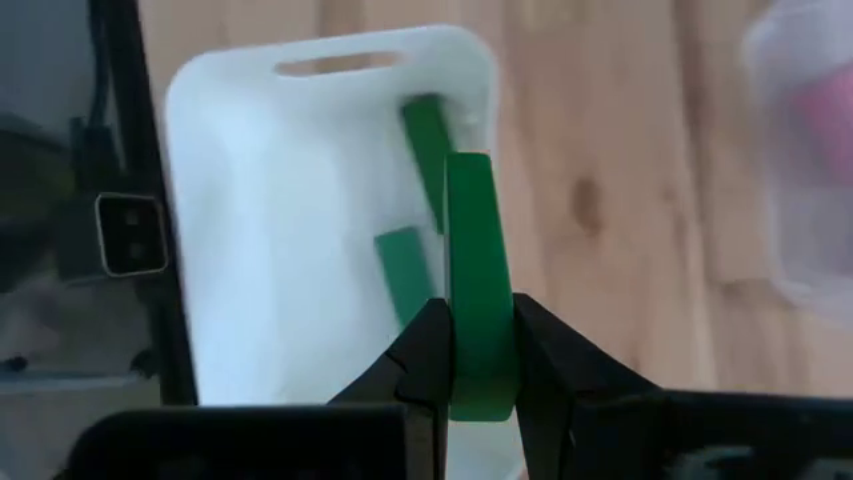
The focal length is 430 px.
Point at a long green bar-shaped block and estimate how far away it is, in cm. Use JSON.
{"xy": [487, 382], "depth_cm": 8.3}
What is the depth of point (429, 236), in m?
0.256
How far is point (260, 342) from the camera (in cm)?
25.6
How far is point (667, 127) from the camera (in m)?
0.254
